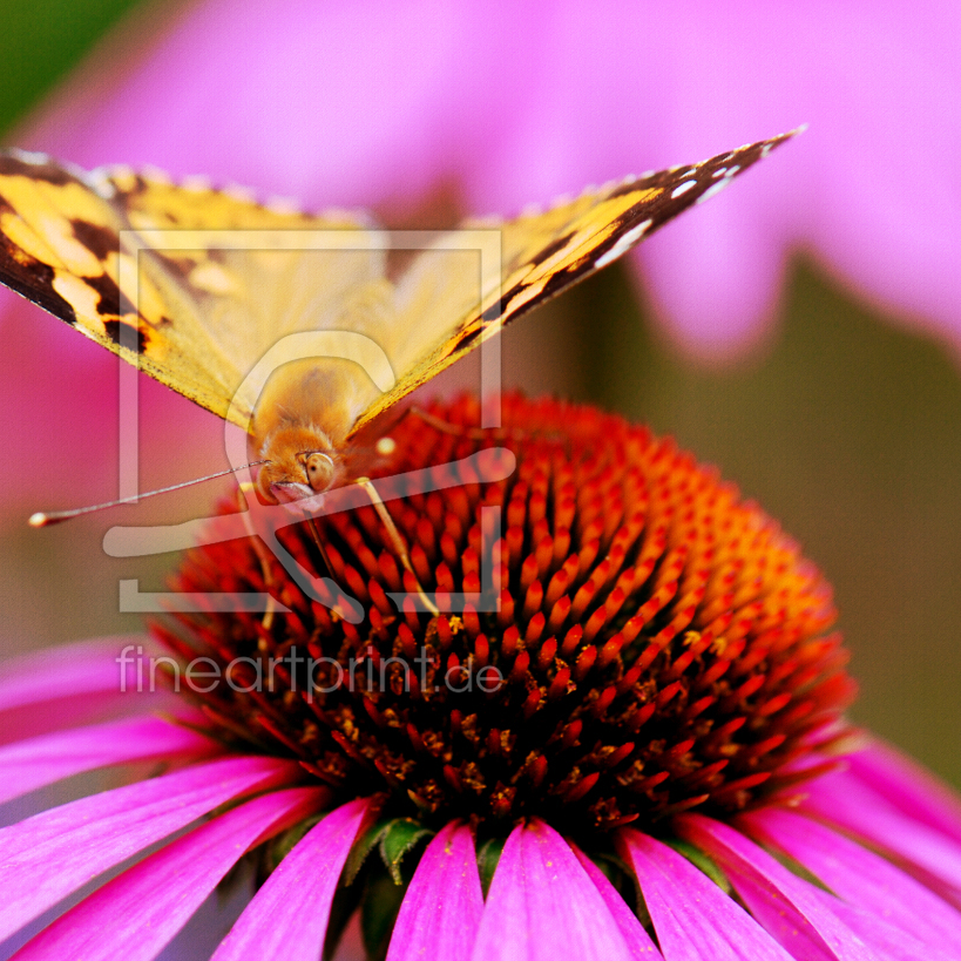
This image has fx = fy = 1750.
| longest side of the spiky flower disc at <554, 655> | 3.2 cm |
